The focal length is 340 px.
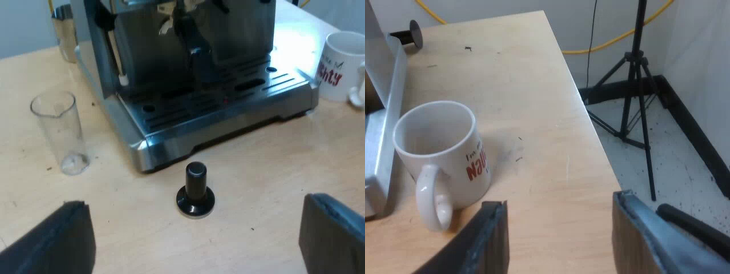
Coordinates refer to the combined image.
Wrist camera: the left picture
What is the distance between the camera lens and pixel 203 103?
1.671 feet

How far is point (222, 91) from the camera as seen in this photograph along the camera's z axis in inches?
20.84

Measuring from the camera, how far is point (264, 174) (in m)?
0.48

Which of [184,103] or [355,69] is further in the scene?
[355,69]

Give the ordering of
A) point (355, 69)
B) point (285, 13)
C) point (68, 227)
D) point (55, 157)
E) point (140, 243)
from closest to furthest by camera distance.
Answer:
point (68, 227), point (140, 243), point (55, 157), point (355, 69), point (285, 13)

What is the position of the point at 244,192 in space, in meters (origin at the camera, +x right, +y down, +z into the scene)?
(0.076, 0.062, 0.462)

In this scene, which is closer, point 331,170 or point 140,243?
point 140,243

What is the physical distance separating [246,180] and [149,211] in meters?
0.14

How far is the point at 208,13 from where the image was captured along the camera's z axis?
0.51m

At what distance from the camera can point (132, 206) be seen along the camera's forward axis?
44.5 centimetres

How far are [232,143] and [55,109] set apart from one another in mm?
256

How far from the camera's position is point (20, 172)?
1.596 feet

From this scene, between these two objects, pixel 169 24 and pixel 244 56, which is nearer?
pixel 169 24

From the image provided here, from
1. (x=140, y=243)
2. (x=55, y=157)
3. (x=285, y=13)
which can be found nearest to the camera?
(x=140, y=243)

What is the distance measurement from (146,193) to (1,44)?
62.2 cm

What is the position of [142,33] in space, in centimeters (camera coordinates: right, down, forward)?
(-6.1, -15.5, 47.9)

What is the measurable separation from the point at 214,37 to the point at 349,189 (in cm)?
29.8

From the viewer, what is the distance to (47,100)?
43.2 centimetres

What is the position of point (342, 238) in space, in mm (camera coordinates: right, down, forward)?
(41, 24, 92)

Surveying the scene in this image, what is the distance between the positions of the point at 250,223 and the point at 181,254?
0.309ft

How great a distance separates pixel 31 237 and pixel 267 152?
453 millimetres

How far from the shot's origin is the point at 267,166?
49.5cm

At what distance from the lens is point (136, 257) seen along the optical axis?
0.40 m
